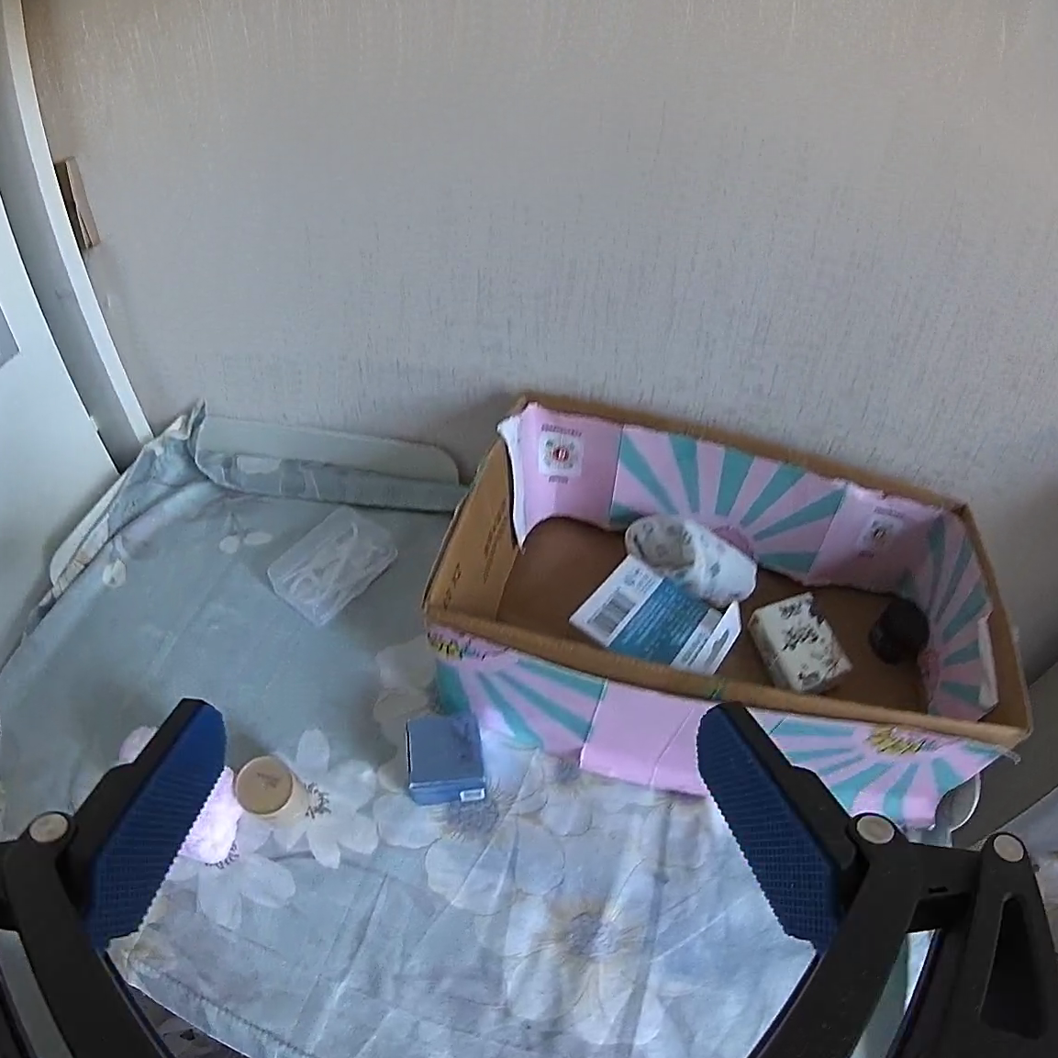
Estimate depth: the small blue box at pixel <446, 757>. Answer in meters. 0.268 m
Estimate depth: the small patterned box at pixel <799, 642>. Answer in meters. 0.297 m
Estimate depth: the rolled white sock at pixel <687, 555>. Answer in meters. 0.320 m
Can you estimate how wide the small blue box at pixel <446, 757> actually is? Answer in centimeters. 3.8 cm
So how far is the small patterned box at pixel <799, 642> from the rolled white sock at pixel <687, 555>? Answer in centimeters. 9.2 cm
